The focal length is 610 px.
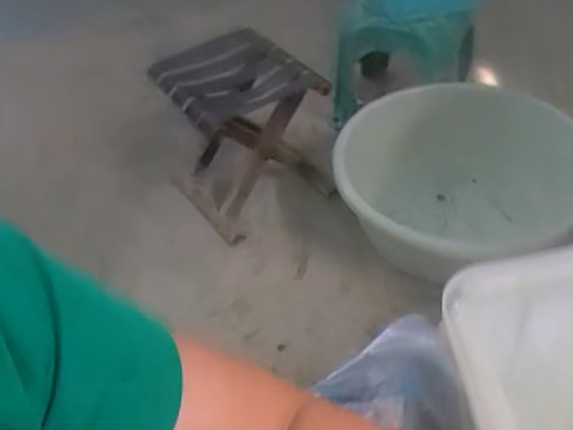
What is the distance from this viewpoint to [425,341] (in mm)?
611

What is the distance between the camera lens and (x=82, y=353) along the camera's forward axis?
0.251 meters

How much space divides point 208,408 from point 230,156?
1223 millimetres

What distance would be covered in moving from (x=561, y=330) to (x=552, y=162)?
0.773 meters

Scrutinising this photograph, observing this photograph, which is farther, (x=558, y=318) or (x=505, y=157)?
(x=505, y=157)

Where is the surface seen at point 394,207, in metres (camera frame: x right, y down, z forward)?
(0.253, -0.018, 1.429)

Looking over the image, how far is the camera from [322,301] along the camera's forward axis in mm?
1201

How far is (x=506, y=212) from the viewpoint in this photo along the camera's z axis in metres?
1.371

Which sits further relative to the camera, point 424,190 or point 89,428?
point 424,190

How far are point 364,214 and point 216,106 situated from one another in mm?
379

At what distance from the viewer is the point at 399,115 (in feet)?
4.300

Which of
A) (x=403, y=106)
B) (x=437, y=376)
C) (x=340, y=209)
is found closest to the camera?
(x=437, y=376)

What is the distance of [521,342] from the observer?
0.594 metres

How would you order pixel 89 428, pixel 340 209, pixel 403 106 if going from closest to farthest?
pixel 89 428, pixel 403 106, pixel 340 209

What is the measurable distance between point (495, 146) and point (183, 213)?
0.749 m

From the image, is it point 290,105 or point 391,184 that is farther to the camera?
point 391,184

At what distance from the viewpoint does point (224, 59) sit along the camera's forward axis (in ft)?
4.609

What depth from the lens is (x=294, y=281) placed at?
125.2 cm

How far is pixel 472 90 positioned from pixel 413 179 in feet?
0.777

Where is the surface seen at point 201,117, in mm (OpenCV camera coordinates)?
(-179, -204, 1283)

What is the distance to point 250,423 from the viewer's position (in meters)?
0.308

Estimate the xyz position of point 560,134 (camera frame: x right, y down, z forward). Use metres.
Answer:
(0.557, -0.164, 1.245)

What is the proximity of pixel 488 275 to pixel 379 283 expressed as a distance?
2.025 ft
